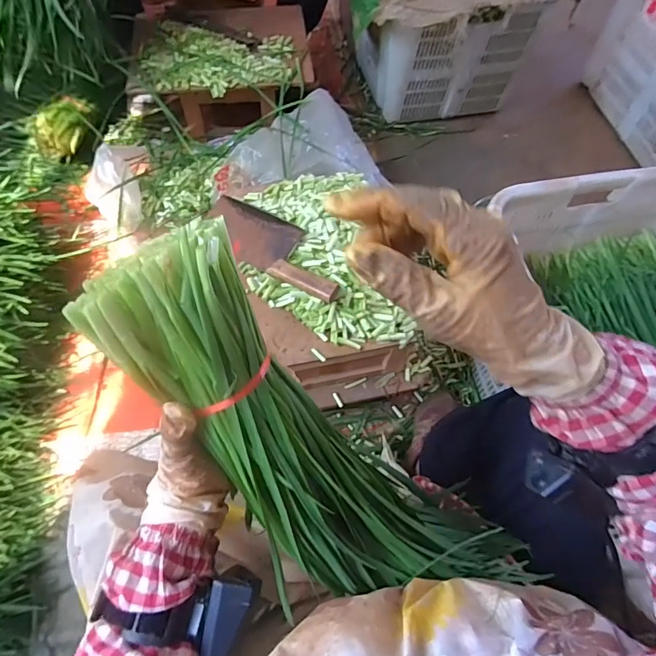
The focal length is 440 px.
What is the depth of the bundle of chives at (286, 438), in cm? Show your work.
Edges: (184, 224), (515, 581)
Real size: about 34.8 cm
Size in the image = sqrt((515 - 184)^2 + (581 - 224)^2) = 487 px
Distance = focal length * real size / size in the image = 440 * 34.8 / 487 = 31.4 cm
